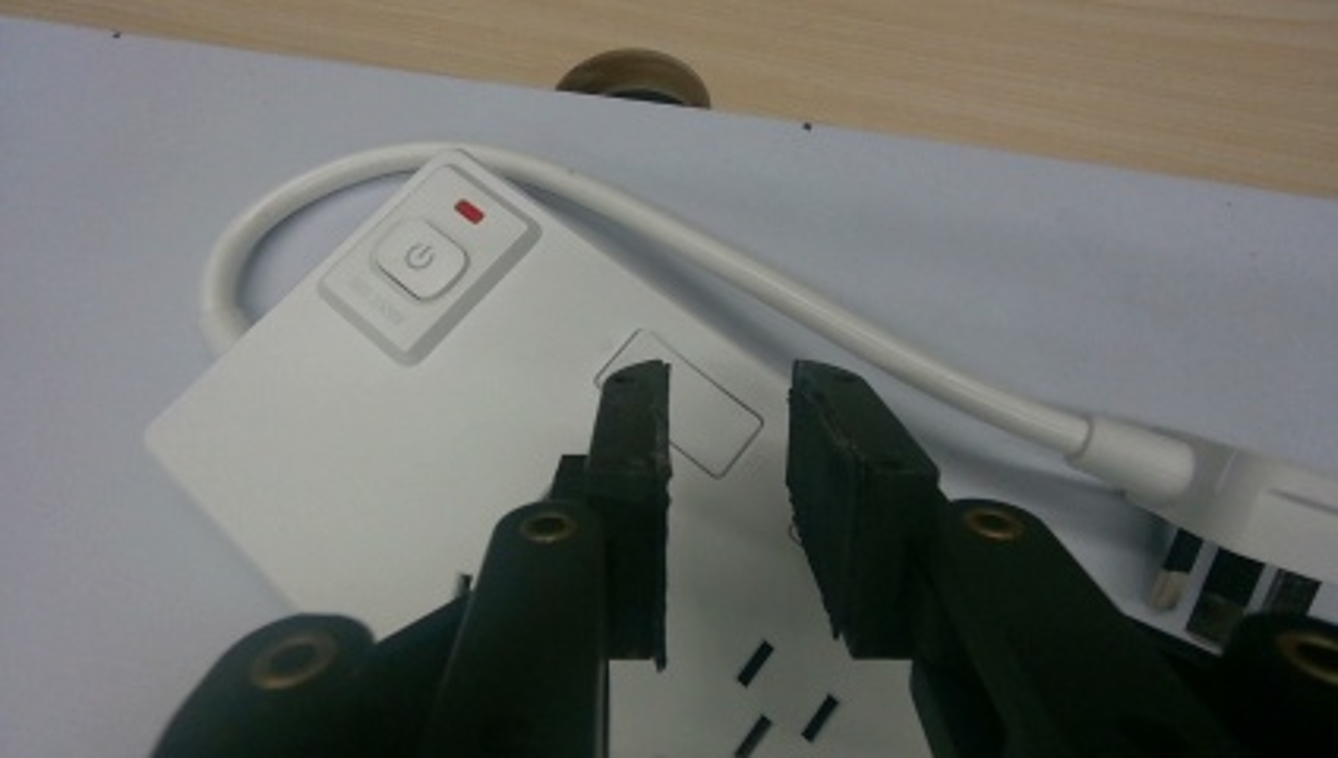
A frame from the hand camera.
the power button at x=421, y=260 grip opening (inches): 0.5
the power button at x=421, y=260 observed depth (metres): 0.135
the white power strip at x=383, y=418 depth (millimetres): 127
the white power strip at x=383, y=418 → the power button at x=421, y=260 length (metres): 0.032
